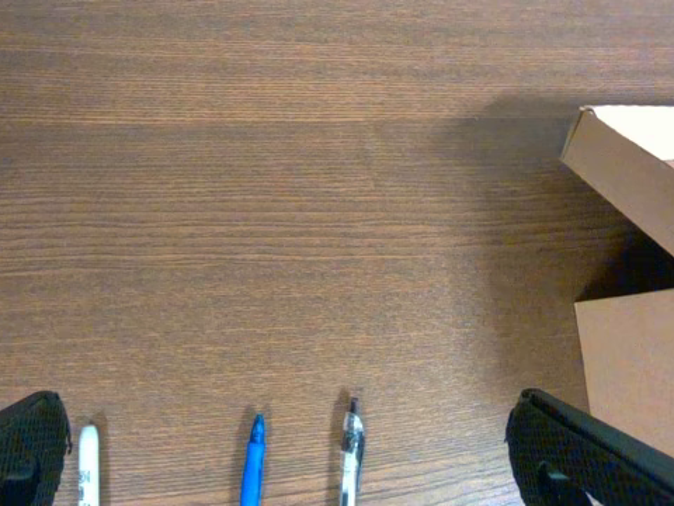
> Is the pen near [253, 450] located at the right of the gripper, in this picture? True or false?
False
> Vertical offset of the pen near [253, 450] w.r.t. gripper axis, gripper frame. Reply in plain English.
From the hand camera's perspective, the pen near [253, 450] is offset from the gripper centerline by 0.159m down.
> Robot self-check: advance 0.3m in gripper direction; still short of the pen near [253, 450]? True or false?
False
